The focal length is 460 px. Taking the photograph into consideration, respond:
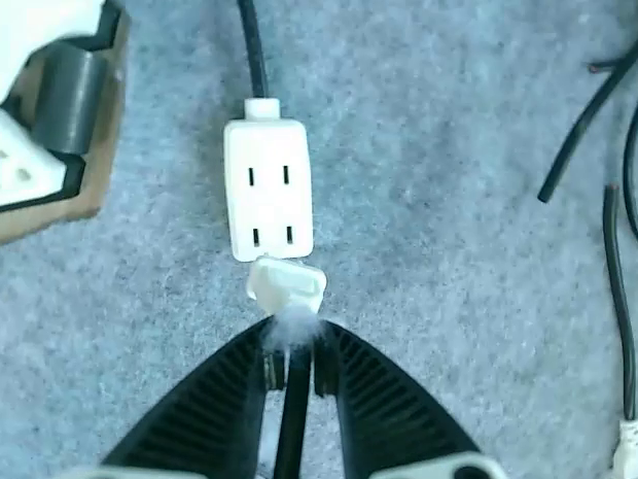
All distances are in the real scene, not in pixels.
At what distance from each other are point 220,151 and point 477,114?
10.4 centimetres

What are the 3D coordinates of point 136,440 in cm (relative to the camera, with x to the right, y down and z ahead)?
(-3.2, 3.5, 8.3)

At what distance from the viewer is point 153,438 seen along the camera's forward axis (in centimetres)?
8.4

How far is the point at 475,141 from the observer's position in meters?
0.19

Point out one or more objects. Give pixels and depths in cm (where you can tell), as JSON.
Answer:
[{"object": "white plug", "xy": [287, 285]}, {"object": "white outlet block", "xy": [267, 203], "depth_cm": 16.5}]

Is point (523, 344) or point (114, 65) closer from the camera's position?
point (114, 65)

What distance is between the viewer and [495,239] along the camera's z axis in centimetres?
20.6

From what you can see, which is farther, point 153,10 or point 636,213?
point 636,213

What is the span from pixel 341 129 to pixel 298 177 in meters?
0.03

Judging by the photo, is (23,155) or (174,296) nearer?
(23,155)

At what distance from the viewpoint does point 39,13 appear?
13.2 centimetres

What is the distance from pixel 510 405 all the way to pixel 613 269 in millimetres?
85

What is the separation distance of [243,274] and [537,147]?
137 millimetres

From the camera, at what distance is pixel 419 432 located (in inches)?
3.41

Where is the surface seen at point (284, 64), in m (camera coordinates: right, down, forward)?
(-0.013, -0.064, 0.170)

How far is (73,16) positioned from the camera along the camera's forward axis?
14.2 centimetres

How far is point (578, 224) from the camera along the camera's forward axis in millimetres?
214

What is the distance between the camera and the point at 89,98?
0.15 m
